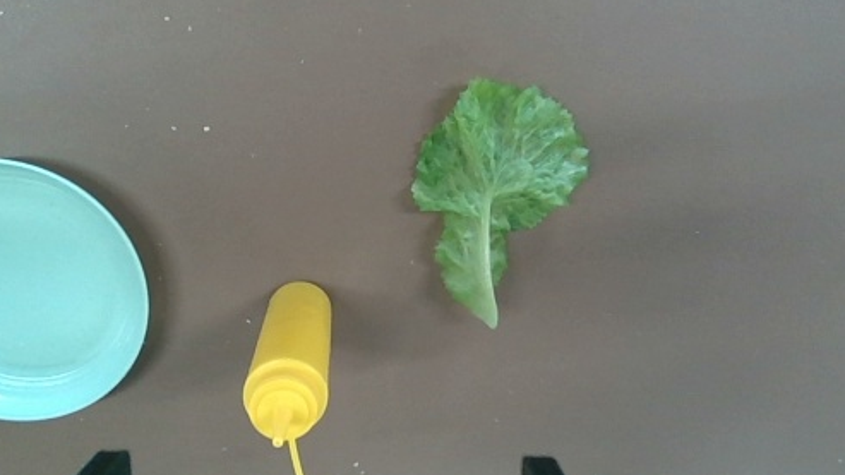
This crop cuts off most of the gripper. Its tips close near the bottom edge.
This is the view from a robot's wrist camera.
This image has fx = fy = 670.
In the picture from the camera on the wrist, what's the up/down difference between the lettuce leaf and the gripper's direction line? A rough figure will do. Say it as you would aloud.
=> up by three inches
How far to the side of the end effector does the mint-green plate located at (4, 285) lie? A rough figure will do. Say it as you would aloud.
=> left by ten inches
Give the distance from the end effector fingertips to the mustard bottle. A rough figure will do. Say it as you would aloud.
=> eight inches
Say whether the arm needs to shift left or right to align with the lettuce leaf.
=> right
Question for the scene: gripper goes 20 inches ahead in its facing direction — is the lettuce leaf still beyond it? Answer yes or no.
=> no
